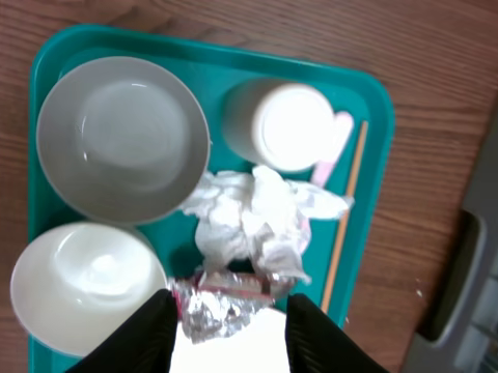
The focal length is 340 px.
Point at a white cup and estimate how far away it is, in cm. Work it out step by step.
Position in the image: (278, 112)
Endpoints: (266, 163), (287, 81)
Span in pixels = √((287 - 266)² + (163 - 81)²) = 85 px
Physical span ≈ 5.4 cm
Distance = focal length · physical span / span in pixels = 340 · 5.4 / 85 = 21.6 cm
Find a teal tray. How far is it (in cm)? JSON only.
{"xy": [212, 67], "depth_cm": 28.1}
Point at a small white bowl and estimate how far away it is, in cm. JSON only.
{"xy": [89, 273], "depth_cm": 30.7}
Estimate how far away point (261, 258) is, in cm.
30.6
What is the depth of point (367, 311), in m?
0.376
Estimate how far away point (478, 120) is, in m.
0.334
